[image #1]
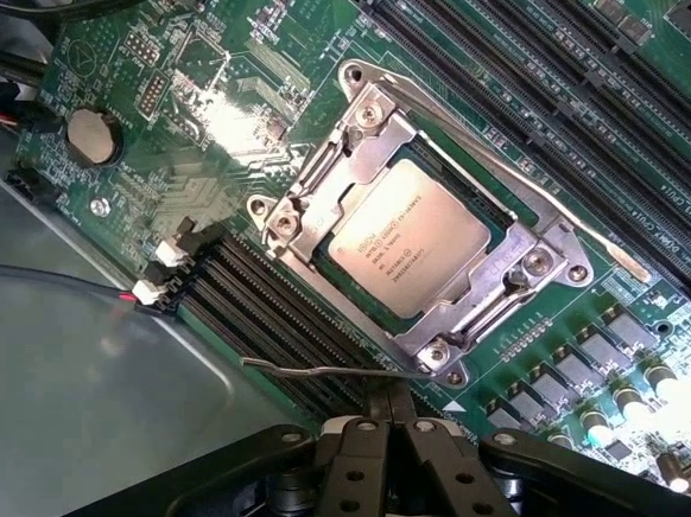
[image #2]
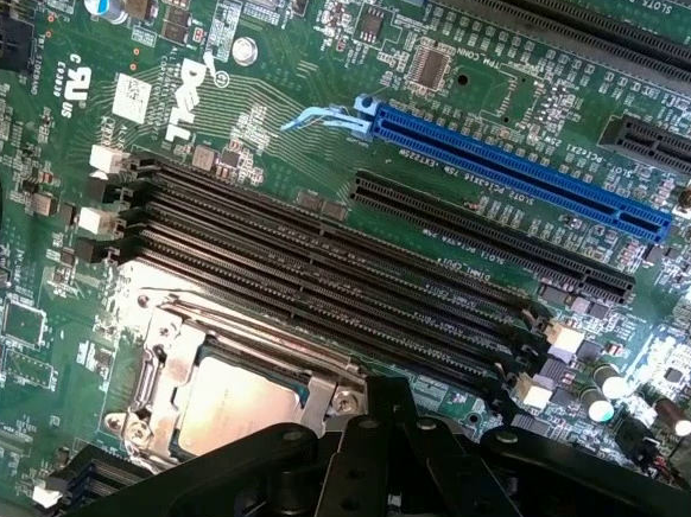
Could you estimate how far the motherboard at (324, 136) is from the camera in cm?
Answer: 15.0 centimeters
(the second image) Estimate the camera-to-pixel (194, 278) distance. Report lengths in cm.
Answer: 16.3 centimeters
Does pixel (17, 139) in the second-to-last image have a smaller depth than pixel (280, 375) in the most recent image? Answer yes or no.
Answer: no
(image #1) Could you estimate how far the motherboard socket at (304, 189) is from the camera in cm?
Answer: 16.0 centimeters
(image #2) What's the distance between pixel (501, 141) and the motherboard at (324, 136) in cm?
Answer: 5.5 centimeters
